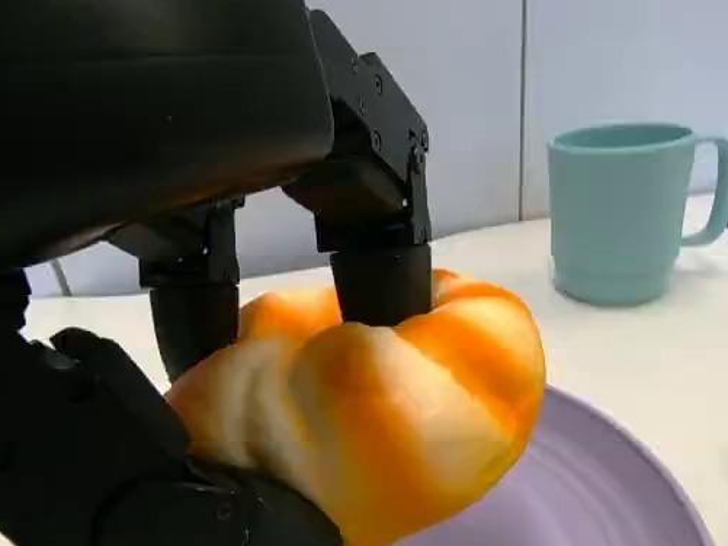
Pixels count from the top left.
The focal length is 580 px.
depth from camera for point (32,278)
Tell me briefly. The distance between the lens and point (32,278) is 0.483 m.
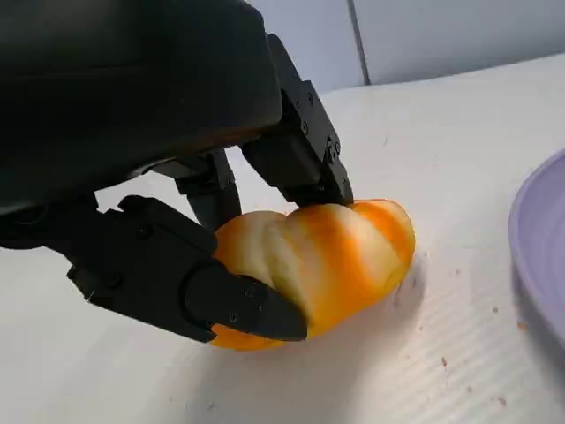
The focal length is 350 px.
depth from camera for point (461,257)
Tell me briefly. The distance between the lens and point (461,257) is 0.173 m.
